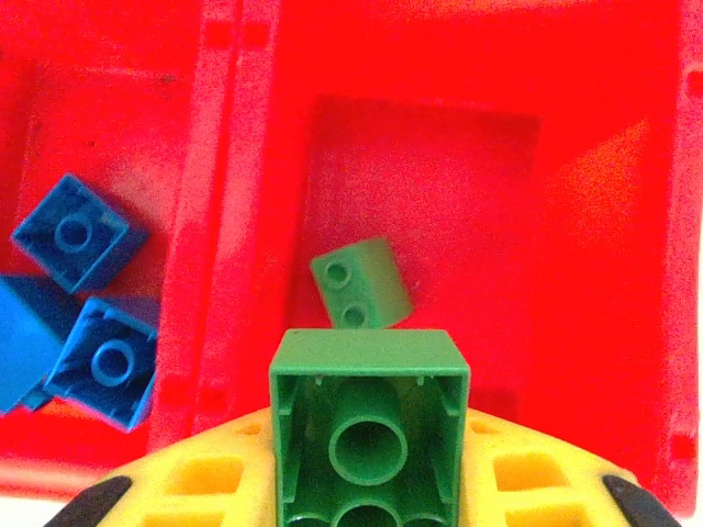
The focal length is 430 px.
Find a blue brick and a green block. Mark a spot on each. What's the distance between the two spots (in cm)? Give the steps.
Blue brick: pixel (79, 238), depth ≈ 16.1 cm
Green block: pixel (369, 401), depth ≈ 7.5 cm
Offset in the image plane ≈ 11.1 cm
Depth offset = 16.1 − 7.5 = 8.6 cm
Distance = √(offset in the image plane² + depth offset²) = √(11.1² + 8.6²) = 14.0 cm
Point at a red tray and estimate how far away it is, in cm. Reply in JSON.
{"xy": [516, 142], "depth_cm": 18.1}
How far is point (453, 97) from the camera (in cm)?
17.9
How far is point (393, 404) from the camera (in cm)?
7.6
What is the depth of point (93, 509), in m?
0.06
